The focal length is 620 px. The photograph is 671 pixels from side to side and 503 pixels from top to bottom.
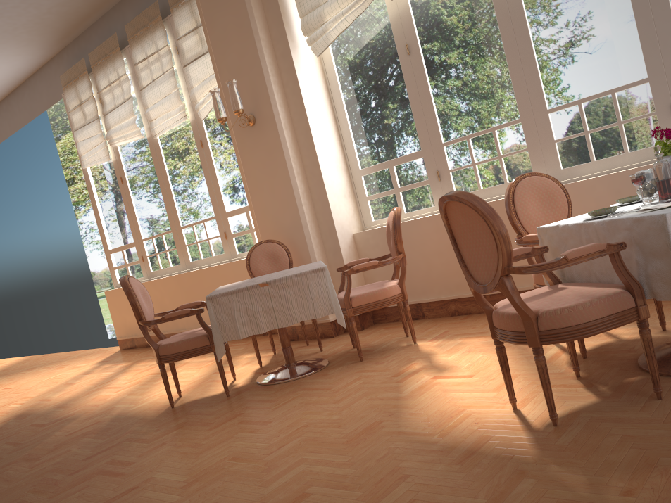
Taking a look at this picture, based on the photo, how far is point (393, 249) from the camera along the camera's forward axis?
4.24 meters

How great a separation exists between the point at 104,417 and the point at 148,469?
5.17ft

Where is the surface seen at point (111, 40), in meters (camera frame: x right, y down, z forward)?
(-2.58, -2.43, 7.19)

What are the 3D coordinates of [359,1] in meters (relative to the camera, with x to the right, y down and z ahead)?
(0.18, -1.90, 4.76)

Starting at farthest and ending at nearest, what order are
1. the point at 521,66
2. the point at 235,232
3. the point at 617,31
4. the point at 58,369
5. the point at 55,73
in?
1. the point at 55,73
2. the point at 58,369
3. the point at 235,232
4. the point at 521,66
5. the point at 617,31

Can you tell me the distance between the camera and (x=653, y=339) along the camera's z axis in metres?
3.02

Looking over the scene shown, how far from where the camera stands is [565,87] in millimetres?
4126

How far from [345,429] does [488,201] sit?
240cm

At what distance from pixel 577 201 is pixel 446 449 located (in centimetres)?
234

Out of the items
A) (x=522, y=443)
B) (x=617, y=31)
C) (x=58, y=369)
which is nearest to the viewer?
(x=522, y=443)

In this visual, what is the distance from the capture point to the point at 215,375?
16.0 feet

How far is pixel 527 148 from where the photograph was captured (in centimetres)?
436

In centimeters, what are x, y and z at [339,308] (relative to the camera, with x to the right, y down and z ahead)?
(3, 36, 391)

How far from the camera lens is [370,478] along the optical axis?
2.24 metres

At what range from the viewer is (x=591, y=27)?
3958mm

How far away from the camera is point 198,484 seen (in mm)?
2611

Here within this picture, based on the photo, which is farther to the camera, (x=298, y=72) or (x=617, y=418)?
(x=298, y=72)

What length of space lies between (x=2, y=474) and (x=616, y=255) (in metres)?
3.42

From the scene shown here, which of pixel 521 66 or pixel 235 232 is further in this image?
pixel 235 232

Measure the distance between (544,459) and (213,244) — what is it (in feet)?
17.1

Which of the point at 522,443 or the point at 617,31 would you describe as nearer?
the point at 522,443

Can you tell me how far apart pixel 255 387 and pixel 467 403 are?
175cm

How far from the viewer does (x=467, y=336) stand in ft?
13.3
